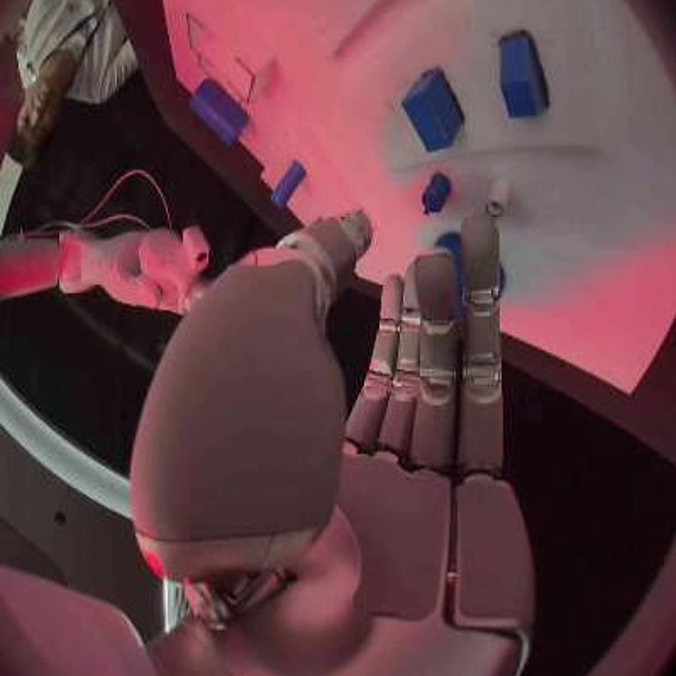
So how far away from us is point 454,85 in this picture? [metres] about 0.062 m
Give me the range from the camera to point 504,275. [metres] about 0.135 m
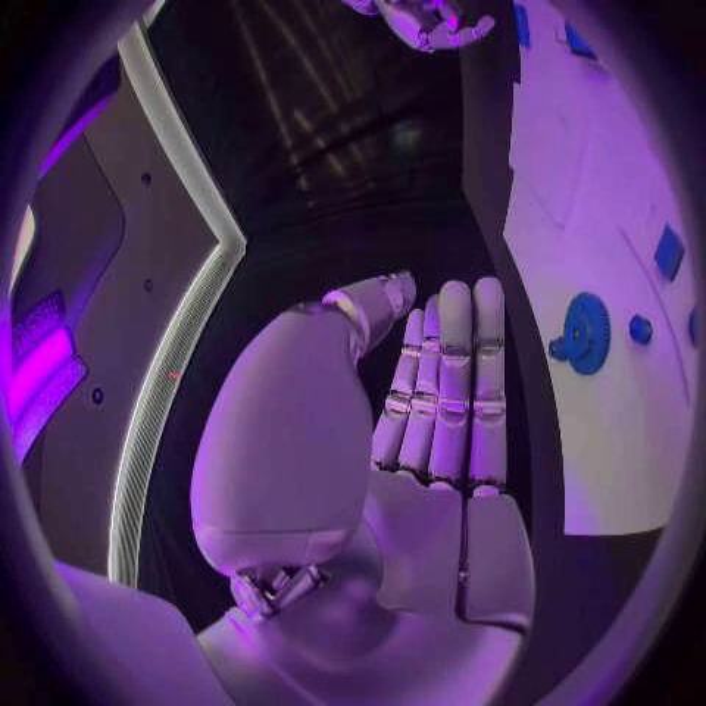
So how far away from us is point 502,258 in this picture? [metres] about 0.316 m
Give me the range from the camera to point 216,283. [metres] about 1.286 m
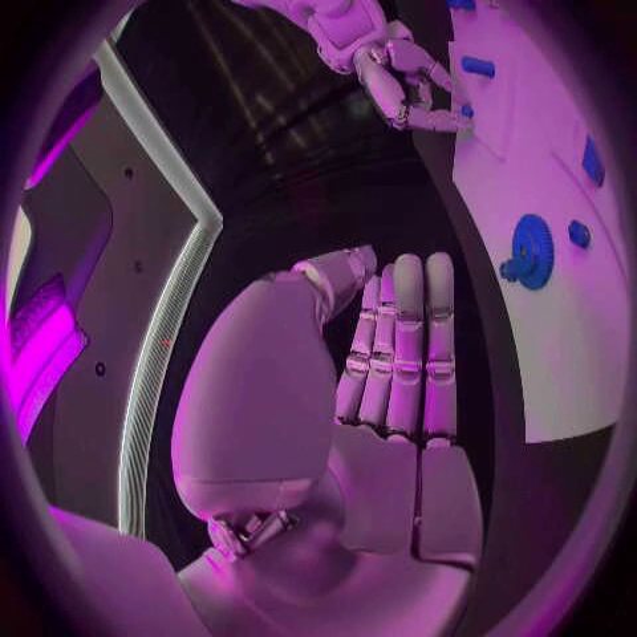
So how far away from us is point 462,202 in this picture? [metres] about 0.256 m
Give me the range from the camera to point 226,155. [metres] about 1.078 m
